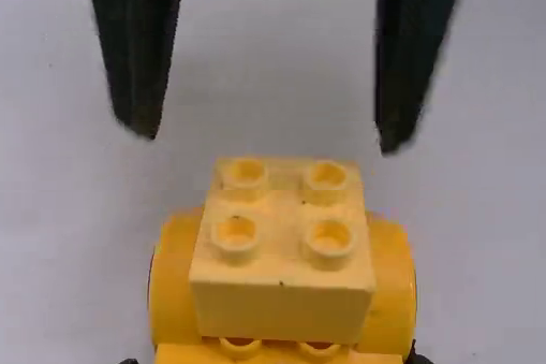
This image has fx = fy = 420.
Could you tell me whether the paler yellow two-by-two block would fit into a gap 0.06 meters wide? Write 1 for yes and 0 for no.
1
